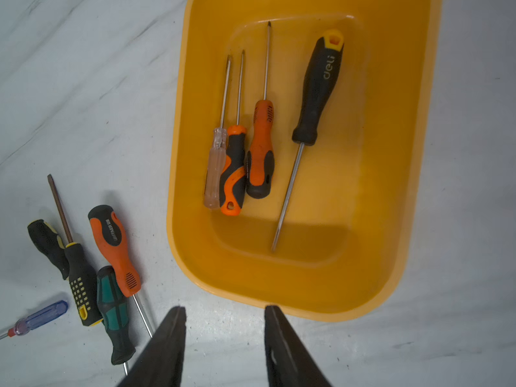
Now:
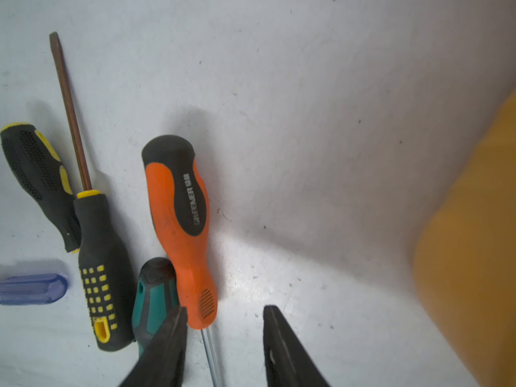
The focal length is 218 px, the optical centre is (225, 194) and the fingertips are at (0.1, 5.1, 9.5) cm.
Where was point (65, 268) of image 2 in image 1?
[66, 295]
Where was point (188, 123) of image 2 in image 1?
[110, 197]
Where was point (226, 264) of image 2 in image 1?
[141, 260]
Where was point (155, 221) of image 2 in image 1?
[97, 245]
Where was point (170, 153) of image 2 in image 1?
[99, 212]
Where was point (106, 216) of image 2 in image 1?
[81, 254]
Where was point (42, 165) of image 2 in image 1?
[48, 237]
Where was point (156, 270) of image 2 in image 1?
[104, 270]
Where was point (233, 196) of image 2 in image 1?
[136, 225]
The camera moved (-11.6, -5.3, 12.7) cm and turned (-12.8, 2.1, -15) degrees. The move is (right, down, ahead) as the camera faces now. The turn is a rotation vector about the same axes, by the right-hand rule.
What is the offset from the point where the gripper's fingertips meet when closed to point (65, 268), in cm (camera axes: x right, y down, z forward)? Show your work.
Same point in image 1: (66, 295)
Lens distortion: small, but non-square pixels can throw off triangulation
Estimated depth ≈ 16.8 cm
Right of the camera ≈ -12.4 cm
Down from the camera ≈ 5.3 cm
From the fingertips = (right, down, depth) − fingertips = (-12.4, 5.3, 16.8) − (0.1, 5.1, 9.5) = (-12.5, 0.2, 7.3) cm
Is that point where the fingertips would close? no
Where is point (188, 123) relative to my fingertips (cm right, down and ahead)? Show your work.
Same point in image 1: (110, 197)
Lens distortion: small
Without the rotation = (110, 197) rotated by (12.8, -2.1, 15) degrees = (105, 115)
Disparity in x = 105 − 188 = -83 px
Pixels from centre = 105 − 225 = -120 px
Depth = (focal length × move right − pixels from centre × move ahead) ÷ disparity = (218 × (-11.6) − (-120) × 12.7) ÷ (-83) = (-2528.8 − (-1524)) ÷ (-83) = -1004.8 ÷ (-83) = 12.1 cm
Right of the camera ≈ -2.1 cm
Down from the camera ≈ -3.7 cm
From the fingertips = (right, down, depth) − fingertips = (-2.1, -3.7, 12.1) − (0.1, 5.1, 9.5) = (-2.2, -8.8, 2.6) cm
Is that point where the fingertips would close? no
